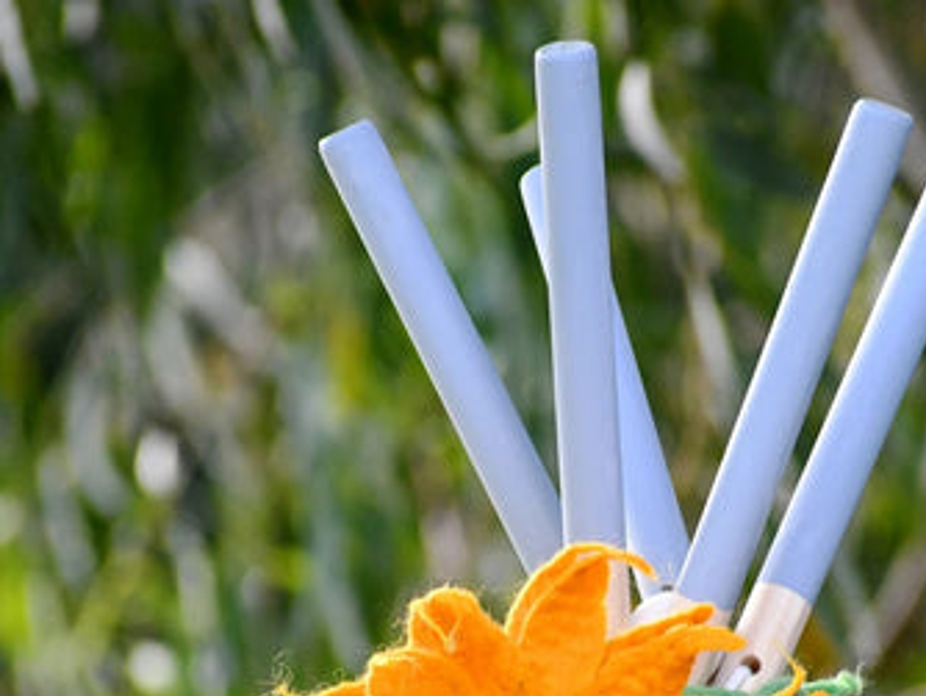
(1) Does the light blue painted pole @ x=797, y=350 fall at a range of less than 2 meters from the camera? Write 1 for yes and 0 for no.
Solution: 1
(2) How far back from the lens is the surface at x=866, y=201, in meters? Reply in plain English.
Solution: In this image, the depth of the surface at x=866, y=201 is roughly 1.25 meters.
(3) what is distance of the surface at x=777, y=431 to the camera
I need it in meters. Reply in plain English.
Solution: The distance between the lens and the surface at x=777, y=431 is 1.24 meters.
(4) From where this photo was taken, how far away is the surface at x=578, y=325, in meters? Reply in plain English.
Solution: The distance from the camera to the surface at x=578, y=325 comes out to 1.20 meters.
